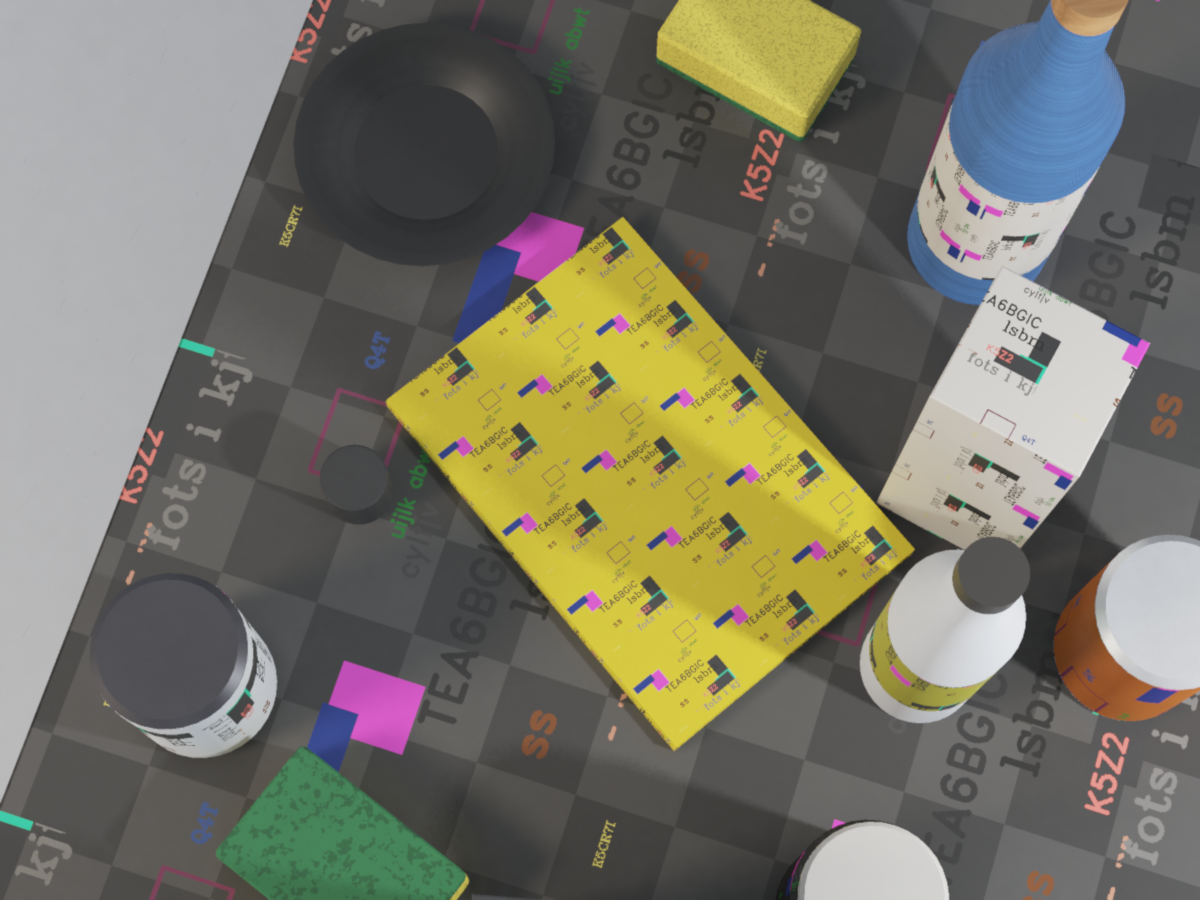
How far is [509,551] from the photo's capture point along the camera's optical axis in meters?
1.190

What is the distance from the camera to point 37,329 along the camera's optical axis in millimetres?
2017

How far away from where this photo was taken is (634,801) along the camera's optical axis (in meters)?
1.162

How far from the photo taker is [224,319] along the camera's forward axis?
4.027 feet

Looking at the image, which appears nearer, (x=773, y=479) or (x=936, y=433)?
(x=936, y=433)

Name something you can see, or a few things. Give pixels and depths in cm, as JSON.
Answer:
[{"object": "book", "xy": [649, 481], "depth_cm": 119.5}, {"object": "box", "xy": [1012, 415], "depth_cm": 100.8}]

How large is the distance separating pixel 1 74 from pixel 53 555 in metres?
0.451

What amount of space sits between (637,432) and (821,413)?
99 mm

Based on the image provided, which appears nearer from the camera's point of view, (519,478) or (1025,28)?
(1025,28)

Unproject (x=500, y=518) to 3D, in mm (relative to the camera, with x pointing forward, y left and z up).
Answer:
(1190, 52, -35)

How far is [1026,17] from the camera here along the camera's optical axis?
1274mm

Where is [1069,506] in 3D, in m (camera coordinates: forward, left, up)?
(1.202, -0.246, -0.030)

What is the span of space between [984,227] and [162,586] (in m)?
0.433

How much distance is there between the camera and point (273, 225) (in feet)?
4.073

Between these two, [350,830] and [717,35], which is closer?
[350,830]

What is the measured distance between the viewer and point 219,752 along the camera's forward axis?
115.5 cm

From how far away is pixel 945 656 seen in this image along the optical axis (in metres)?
1.026

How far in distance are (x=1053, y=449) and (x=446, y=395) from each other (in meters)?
0.346
